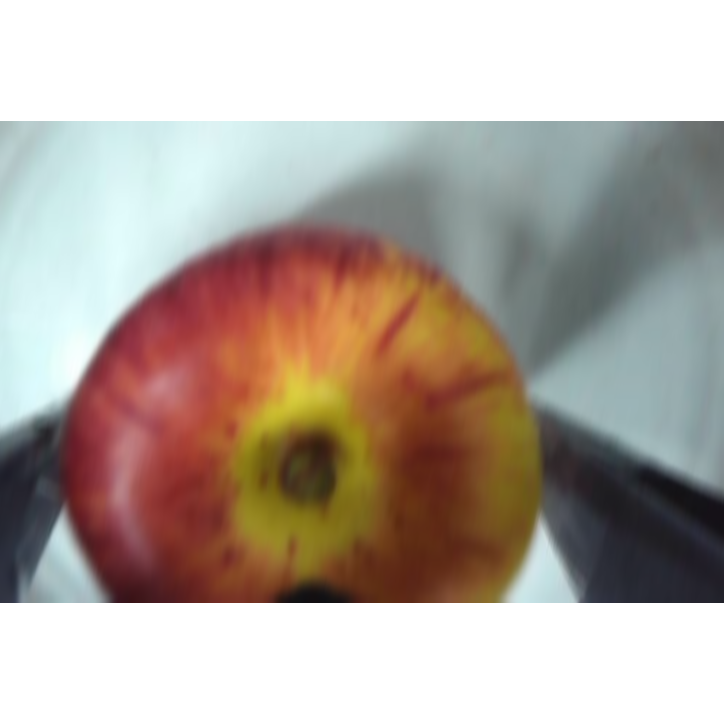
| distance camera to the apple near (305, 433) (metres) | 0.081 |
